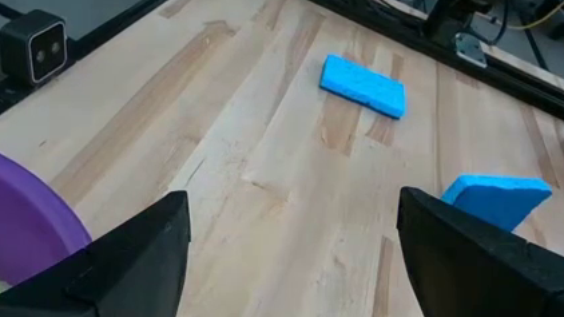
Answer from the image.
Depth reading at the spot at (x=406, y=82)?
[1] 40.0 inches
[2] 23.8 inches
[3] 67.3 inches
2

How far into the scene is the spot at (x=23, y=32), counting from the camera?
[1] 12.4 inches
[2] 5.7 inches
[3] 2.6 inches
1

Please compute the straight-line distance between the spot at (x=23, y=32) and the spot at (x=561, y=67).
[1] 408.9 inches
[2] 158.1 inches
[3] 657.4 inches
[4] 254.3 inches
2

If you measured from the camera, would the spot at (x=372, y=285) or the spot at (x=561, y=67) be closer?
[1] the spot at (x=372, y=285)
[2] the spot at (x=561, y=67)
1

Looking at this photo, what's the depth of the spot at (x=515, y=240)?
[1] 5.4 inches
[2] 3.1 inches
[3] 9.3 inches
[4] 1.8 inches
2

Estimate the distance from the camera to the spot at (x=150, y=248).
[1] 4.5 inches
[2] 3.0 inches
2

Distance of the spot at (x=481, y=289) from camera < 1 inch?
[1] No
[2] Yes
1

